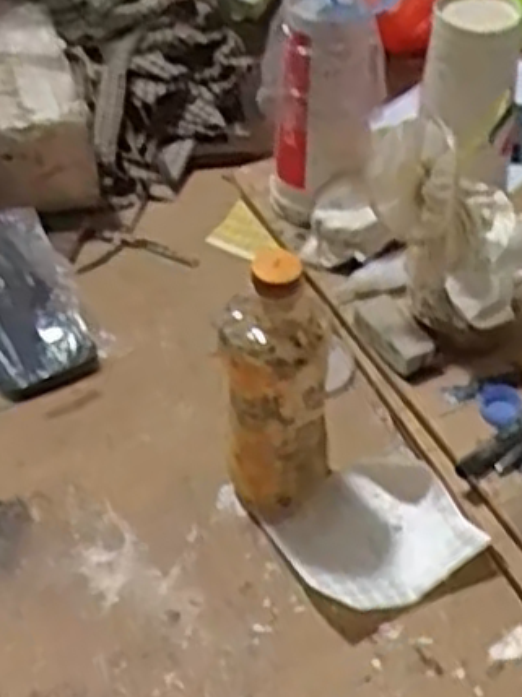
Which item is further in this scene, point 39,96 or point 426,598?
point 39,96

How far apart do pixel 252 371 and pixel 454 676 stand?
0.233 m

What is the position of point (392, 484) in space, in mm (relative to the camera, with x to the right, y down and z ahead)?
(96, 99, 760)

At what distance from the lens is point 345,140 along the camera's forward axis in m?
0.894

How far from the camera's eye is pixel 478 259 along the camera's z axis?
2.501 ft

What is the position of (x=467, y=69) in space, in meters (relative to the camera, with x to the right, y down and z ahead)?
(0.154, -0.207, 0.794)

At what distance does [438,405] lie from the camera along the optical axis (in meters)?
0.800

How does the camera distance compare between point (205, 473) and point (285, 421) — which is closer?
point (285, 421)

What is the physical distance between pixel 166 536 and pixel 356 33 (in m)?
0.431

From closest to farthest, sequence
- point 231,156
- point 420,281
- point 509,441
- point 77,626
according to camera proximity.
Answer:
point 77,626
point 509,441
point 420,281
point 231,156

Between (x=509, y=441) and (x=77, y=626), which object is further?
(x=509, y=441)

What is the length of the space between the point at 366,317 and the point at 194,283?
183 mm

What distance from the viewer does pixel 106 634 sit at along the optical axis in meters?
0.673

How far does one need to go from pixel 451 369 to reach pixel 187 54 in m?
0.472

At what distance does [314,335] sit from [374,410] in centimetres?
18.3

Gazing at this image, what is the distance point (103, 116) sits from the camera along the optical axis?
1.085m

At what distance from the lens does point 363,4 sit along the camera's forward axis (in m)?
0.857

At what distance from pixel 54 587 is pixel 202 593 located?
9.6cm

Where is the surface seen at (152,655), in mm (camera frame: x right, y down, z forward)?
(-69, 194, 665)

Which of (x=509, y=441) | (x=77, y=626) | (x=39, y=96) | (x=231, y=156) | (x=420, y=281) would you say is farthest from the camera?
(x=231, y=156)

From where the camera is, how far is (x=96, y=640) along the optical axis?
2.190 feet

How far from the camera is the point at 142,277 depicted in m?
0.982

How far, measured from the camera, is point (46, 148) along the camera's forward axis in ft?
3.112
